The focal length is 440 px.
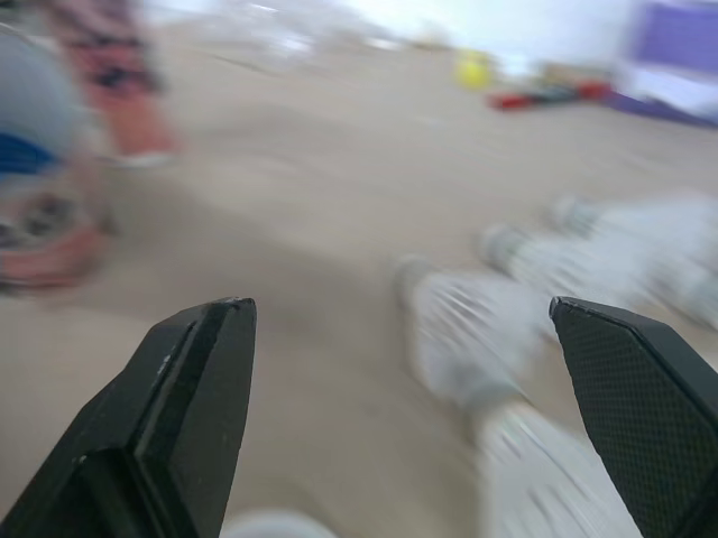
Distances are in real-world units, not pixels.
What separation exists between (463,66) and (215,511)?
57.3 cm

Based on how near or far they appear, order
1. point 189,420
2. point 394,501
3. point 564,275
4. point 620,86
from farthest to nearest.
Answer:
point 620,86
point 564,275
point 394,501
point 189,420

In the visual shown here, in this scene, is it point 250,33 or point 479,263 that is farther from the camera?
point 250,33

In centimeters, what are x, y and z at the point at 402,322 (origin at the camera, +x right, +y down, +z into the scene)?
(2.1, 2.6, 22.4)

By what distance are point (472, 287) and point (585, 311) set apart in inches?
6.02

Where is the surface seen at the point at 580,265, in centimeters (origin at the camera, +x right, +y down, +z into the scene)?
(11.2, -0.3, 22.4)

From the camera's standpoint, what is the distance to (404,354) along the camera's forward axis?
20.9cm

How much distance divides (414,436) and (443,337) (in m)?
0.06

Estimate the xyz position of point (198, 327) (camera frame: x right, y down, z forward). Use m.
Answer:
(-0.027, 0.010, 0.074)

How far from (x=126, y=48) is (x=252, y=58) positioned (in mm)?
258

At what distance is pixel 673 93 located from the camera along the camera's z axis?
0.42 metres

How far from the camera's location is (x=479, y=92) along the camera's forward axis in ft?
1.64

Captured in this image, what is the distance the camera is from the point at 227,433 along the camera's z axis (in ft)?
0.25

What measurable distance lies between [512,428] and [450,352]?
4.4cm

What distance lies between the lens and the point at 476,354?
20.9 centimetres

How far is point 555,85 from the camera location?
48.7 centimetres

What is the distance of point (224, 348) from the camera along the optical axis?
0.255 feet

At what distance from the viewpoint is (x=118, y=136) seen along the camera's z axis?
0.35m

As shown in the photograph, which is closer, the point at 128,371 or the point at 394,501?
the point at 128,371

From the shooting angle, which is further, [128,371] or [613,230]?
[613,230]

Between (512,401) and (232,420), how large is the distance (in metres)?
0.14

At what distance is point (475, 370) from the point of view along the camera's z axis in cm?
20.2

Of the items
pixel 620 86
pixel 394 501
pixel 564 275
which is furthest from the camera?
pixel 620 86
